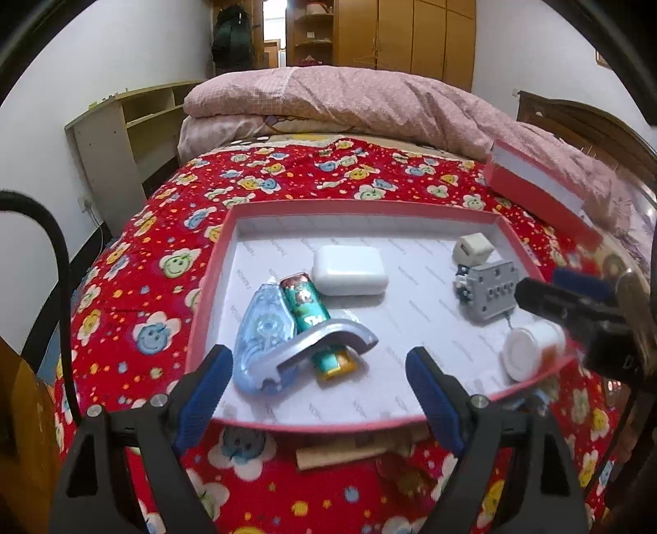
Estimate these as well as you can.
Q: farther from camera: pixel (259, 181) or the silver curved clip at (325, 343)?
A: Pixel (259, 181)
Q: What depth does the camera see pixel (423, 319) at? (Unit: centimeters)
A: Approximately 17.3cm
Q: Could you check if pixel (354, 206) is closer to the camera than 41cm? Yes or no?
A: Yes
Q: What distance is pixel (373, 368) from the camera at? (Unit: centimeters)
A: Approximately 15.1cm
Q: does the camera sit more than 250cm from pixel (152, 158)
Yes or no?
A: No
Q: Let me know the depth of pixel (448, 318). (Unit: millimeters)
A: Approximately 173mm
